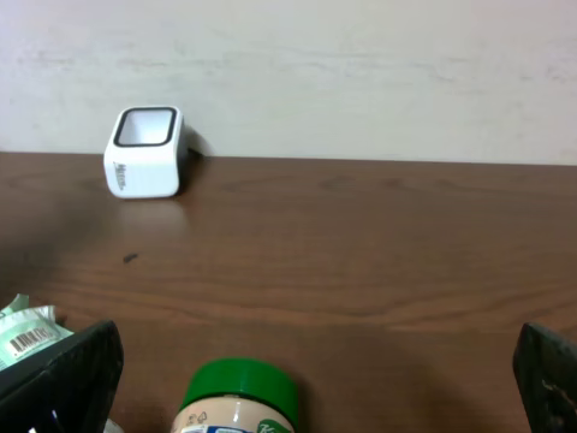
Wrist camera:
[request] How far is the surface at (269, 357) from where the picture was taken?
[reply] 29.7 centimeters
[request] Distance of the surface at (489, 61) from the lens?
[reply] 51.7 centimeters
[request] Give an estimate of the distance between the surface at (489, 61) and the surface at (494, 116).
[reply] 7.9 centimeters
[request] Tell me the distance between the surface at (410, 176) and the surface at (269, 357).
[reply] 36.5 centimeters
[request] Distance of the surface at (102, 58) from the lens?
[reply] 57.0 centimeters
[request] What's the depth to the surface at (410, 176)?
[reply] 56.0 centimeters
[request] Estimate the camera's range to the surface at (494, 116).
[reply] 55.4 centimeters
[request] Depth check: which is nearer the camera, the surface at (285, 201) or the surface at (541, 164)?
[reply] The surface at (285, 201)
